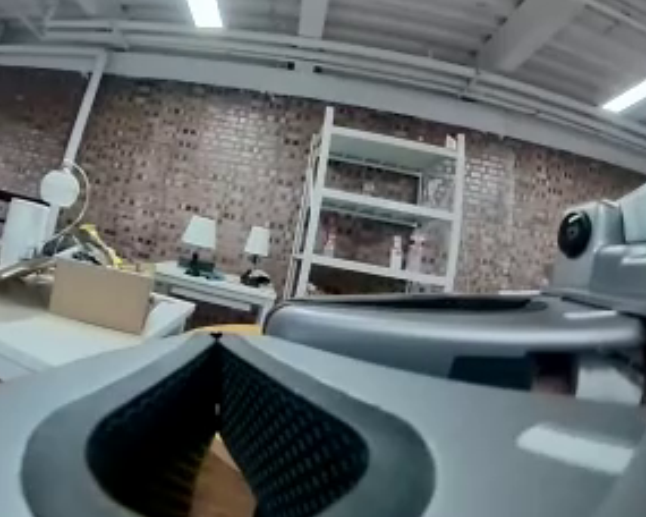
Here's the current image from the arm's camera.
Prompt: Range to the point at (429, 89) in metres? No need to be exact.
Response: 2.9

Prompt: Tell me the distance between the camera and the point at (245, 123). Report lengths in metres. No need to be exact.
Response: 2.6

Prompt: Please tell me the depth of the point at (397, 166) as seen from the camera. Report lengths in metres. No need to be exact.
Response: 2.8

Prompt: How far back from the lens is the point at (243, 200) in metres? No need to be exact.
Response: 2.7

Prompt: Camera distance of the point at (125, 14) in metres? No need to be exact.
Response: 2.2

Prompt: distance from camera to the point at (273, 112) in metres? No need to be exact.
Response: 2.7

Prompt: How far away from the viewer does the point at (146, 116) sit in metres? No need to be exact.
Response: 2.5

